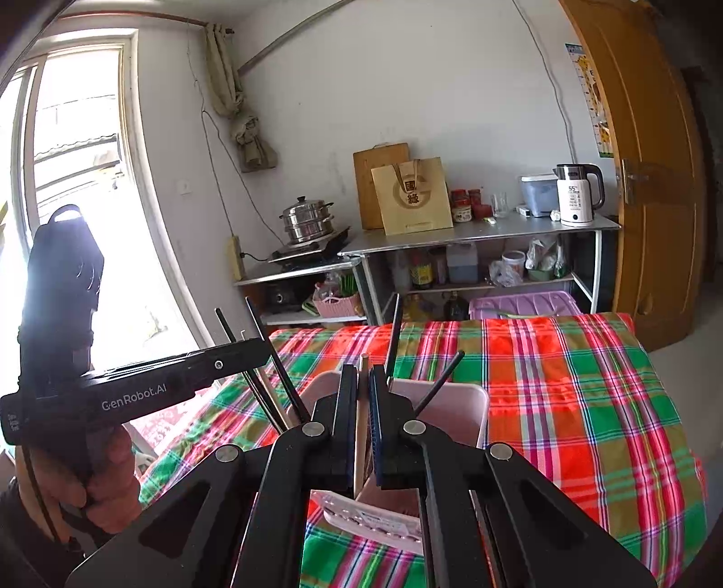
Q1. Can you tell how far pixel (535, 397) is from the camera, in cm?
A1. 29.5 cm

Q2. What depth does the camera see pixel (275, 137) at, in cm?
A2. 143.3 cm

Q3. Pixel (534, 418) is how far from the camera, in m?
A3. 0.266 m

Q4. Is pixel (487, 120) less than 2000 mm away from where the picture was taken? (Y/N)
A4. Y

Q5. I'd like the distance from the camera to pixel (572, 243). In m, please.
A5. 1.087 m

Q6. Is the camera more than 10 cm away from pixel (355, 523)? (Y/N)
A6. Y

